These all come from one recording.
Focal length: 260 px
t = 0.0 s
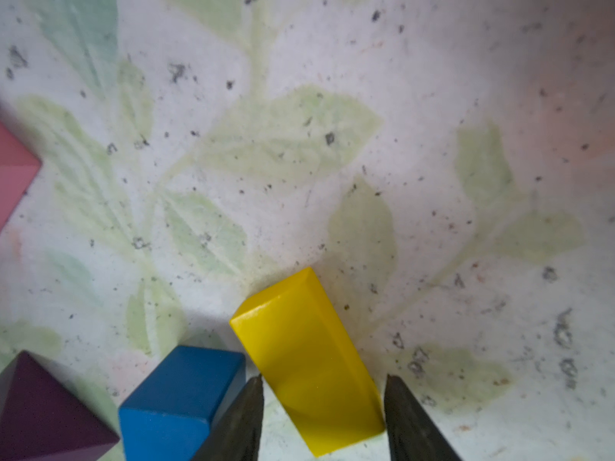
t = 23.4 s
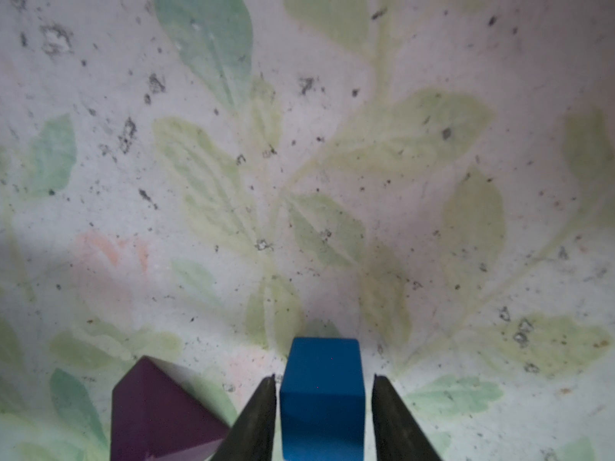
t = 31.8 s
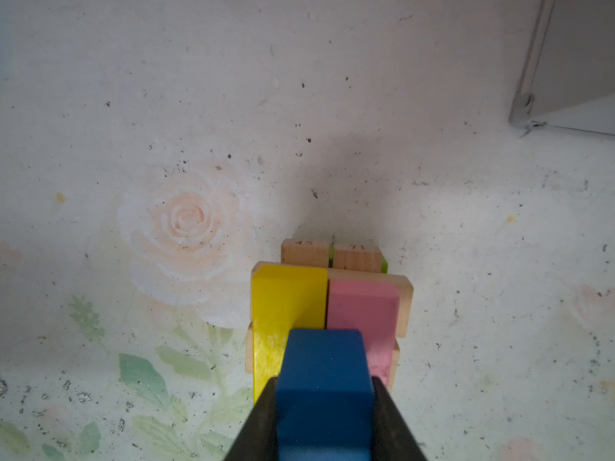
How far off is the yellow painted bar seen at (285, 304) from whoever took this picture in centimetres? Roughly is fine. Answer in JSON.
{"estimate_cm": 10}

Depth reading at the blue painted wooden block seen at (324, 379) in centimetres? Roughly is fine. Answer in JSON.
{"estimate_cm": 8}

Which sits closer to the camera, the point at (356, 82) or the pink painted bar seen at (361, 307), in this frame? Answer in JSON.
{"estimate": "pink painted bar seen at (361, 307)"}

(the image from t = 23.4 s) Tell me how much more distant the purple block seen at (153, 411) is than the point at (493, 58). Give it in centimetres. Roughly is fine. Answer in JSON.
{"estimate_cm": 3}

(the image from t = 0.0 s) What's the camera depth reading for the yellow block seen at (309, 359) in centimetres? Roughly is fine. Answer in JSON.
{"estimate_cm": 8}

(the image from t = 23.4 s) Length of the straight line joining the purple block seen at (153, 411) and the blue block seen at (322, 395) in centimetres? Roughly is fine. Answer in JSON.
{"estimate_cm": 8}

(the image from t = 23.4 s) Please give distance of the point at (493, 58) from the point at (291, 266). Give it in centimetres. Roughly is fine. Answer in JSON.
{"estimate_cm": 10}

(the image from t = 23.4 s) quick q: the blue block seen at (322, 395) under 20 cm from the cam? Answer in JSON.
{"estimate": true}

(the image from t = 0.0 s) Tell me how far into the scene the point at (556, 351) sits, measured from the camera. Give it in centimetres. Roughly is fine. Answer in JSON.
{"estimate_cm": 9}

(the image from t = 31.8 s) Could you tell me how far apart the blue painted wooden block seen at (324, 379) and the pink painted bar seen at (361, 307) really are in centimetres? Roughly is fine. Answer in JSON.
{"estimate_cm": 3}

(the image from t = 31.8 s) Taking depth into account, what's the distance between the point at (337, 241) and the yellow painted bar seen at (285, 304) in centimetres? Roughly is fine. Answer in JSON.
{"estimate_cm": 8}

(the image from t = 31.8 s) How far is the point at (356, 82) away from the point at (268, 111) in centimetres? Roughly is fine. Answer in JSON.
{"estimate_cm": 5}

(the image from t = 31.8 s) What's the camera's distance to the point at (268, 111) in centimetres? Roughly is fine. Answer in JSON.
{"estimate_cm": 16}

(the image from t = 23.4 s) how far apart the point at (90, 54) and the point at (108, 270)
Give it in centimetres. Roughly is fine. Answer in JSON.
{"estimate_cm": 8}

